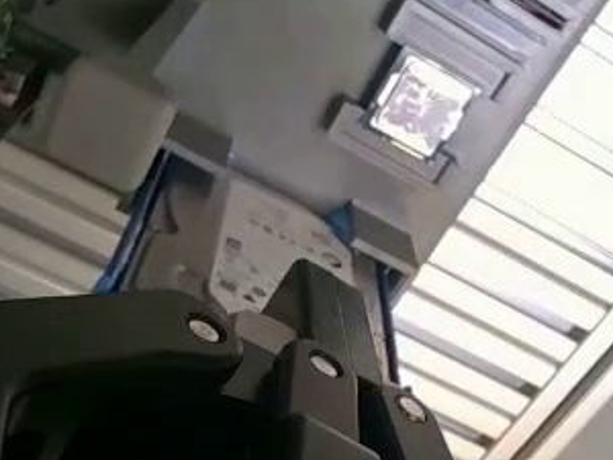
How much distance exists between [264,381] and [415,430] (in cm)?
2.3

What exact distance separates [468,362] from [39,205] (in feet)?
0.75

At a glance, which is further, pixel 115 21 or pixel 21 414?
pixel 115 21

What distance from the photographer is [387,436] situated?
111mm

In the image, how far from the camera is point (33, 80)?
0.31m

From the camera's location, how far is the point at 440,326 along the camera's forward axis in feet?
1.34

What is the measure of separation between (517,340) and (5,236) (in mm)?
260

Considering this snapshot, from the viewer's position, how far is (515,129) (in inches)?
14.18

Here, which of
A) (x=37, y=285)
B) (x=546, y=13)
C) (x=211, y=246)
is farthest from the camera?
(x=37, y=285)

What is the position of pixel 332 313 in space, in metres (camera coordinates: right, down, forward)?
(0.005, 0.015, 0.143)

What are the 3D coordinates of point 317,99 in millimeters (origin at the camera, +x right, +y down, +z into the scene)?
(5, -54, 352)

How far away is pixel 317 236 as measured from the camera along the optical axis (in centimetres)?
34.6

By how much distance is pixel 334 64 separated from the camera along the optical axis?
346mm

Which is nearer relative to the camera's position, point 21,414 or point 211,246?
point 21,414

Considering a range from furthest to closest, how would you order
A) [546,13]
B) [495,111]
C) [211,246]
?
[495,111] > [546,13] > [211,246]

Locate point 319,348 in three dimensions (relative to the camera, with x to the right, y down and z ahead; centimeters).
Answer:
(0.2, 1.8, 12.2)

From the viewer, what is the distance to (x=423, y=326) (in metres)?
0.41

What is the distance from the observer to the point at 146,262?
10.33 inches

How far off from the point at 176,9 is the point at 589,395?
28.5 centimetres

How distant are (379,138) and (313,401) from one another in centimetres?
25.4

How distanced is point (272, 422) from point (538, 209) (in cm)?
30.6

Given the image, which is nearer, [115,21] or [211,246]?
[211,246]

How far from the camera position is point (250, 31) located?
1.117ft
